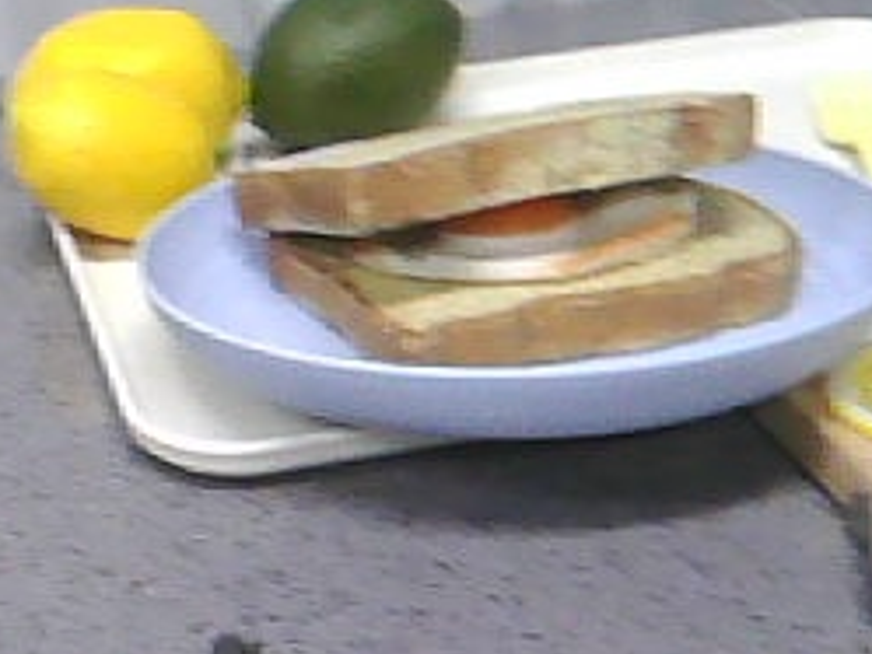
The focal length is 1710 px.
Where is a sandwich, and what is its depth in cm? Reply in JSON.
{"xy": [523, 239], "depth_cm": 48.5}
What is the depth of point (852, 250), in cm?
50.3
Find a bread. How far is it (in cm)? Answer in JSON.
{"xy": [421, 173], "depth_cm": 45.7}
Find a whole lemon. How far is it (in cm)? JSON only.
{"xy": [103, 145], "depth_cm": 57.9}
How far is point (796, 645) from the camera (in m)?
0.408
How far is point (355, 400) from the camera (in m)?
0.439
